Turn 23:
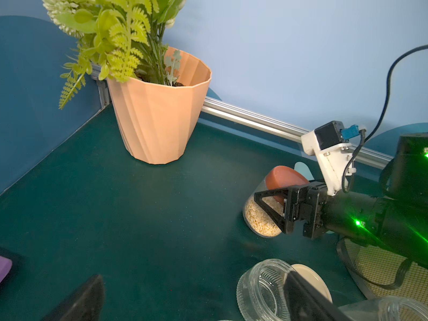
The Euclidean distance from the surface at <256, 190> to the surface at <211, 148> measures 0.197 m.
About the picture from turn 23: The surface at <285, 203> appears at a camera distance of 0.263 m.
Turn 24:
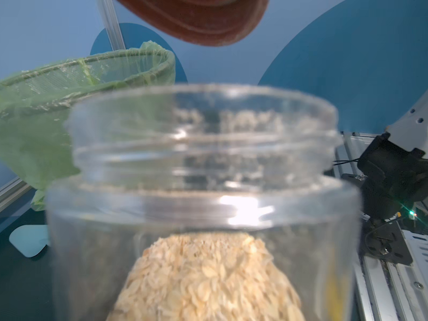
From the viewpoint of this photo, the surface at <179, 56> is 0.613 m away.
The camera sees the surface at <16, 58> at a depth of 0.373 m.
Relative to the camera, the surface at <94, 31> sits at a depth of 0.539 m.
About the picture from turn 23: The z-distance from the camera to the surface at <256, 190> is 0.324 m.
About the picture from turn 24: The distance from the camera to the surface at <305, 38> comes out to 0.521 m.
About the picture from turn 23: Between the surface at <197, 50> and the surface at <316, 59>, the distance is 0.272 m.
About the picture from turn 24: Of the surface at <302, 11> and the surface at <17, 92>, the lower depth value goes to the surface at <17, 92>.
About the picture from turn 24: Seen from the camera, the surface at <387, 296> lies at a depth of 0.290 m.
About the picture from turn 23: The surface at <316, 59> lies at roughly 0.445 m from the camera.
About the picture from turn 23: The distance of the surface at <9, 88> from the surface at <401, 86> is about 0.774 m.
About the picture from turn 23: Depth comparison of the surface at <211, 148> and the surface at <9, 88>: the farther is the surface at <211, 148>.
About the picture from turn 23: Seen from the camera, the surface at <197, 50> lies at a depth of 0.452 m.
